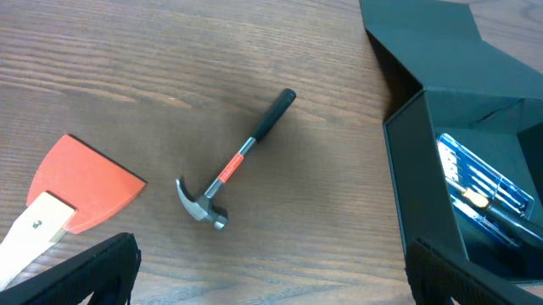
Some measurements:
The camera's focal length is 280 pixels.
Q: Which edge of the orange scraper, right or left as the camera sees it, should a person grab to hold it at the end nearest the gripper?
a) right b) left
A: a)
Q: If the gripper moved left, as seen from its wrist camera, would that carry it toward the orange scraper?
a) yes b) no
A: a)
